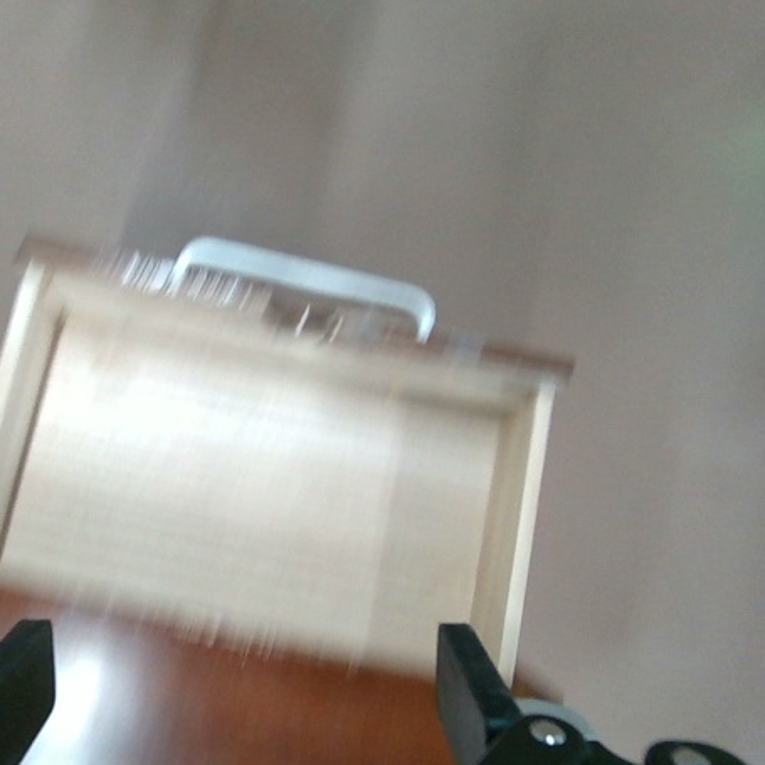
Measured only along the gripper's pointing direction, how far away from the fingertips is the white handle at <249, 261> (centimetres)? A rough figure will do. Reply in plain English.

The remaining forward travel before the fingers are even with the white handle at <249, 261> is 38 centimeters.

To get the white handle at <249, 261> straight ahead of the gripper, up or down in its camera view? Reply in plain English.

Judging by the wrist camera, the tool tip reaches alignment with the white handle at <249, 261> by moving up.

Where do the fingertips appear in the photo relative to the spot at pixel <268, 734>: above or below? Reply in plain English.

In the photo, the fingertips are above the spot at pixel <268, 734>.

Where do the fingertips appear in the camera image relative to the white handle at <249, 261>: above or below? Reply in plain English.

In the camera image, the fingertips are below the white handle at <249, 261>.

